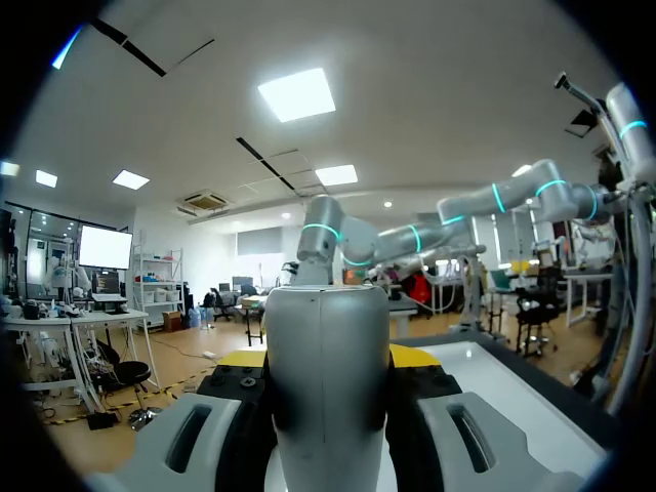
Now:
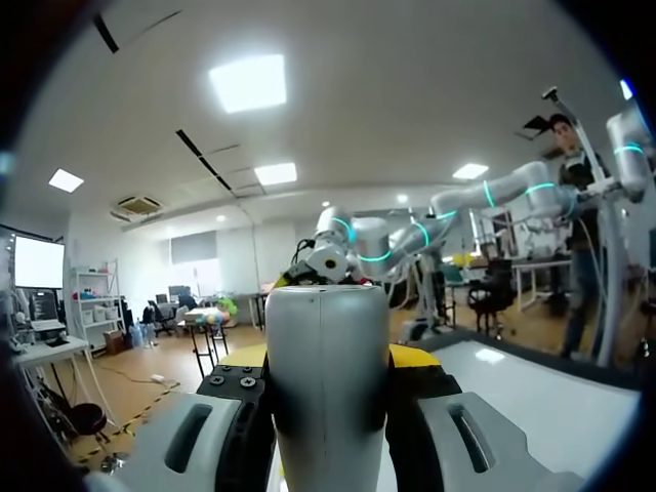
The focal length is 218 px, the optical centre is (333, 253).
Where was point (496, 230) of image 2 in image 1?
[556, 237]
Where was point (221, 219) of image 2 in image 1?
[286, 217]
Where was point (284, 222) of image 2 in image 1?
hidden
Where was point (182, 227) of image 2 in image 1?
[248, 222]
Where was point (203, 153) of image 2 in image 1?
[264, 156]
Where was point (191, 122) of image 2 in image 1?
[247, 130]
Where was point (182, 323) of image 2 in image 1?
[239, 307]
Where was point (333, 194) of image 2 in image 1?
[395, 194]
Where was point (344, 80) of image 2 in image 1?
[386, 86]
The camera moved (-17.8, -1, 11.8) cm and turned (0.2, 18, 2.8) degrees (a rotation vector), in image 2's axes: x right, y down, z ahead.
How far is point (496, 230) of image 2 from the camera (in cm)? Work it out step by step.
Match in image 1: (556, 237)
Lens distortion: too large to triangulate
Depth by eye ~ 444.1 cm
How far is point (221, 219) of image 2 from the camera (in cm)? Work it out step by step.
Match in image 1: (286, 217)
Lens distortion: too large to triangulate
Depth by eye ~ 423.7 cm
